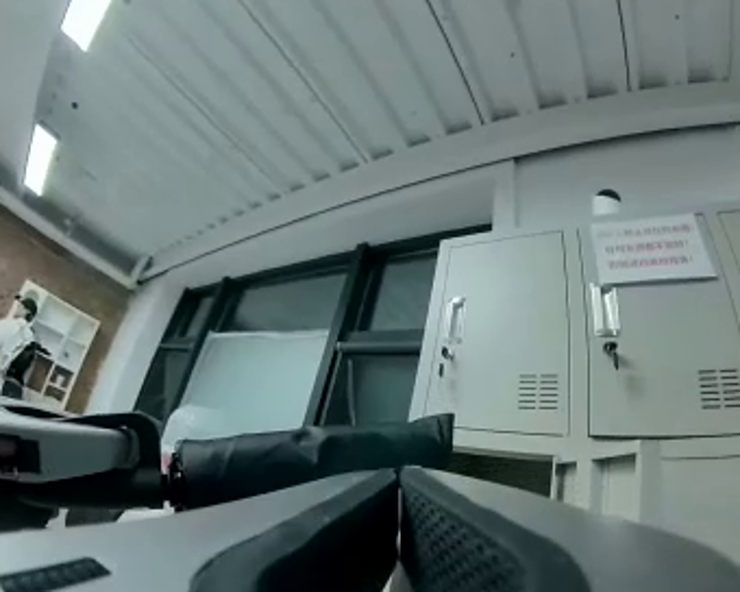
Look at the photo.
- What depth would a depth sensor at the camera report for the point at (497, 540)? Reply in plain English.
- 6.0 centimetres from the camera.
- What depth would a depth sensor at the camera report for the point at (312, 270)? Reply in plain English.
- 251.5 centimetres from the camera.
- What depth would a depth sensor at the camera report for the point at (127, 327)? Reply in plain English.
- 367.1 centimetres from the camera.
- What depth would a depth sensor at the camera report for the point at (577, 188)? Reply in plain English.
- 114.1 centimetres from the camera.
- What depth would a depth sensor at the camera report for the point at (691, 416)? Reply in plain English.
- 32.8 centimetres from the camera.
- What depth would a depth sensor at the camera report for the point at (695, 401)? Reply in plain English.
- 33.3 centimetres from the camera.
